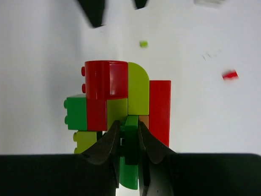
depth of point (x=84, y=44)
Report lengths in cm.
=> roughly 34.6cm
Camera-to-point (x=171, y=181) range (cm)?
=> roughly 3.5cm
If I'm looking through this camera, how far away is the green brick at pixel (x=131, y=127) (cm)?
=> roughly 11.9cm
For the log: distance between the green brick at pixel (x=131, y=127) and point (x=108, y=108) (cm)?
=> roughly 3.5cm
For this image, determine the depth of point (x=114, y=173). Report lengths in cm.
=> roughly 7.5cm
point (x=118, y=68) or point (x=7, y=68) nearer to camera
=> point (x=118, y=68)
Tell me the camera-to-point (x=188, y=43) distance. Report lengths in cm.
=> roughly 41.1cm
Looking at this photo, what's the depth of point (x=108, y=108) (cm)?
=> roughly 14.6cm
